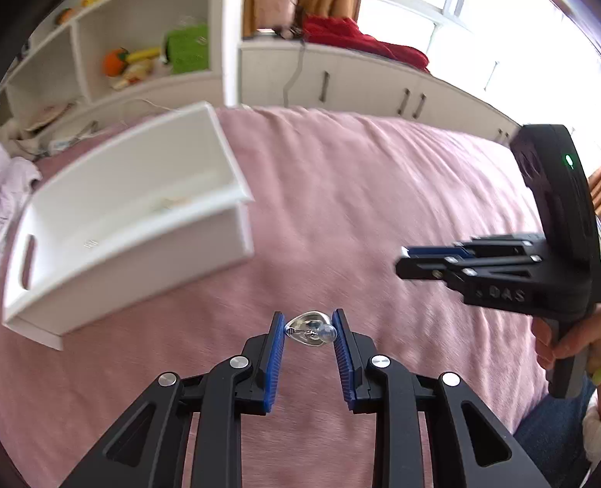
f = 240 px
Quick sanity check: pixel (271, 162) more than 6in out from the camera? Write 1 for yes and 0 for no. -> 1
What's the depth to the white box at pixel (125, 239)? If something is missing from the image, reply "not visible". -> Close to 5in.
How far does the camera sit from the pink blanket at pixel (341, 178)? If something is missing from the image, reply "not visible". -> Depth: 12in.
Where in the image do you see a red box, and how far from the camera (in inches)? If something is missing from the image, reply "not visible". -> not visible
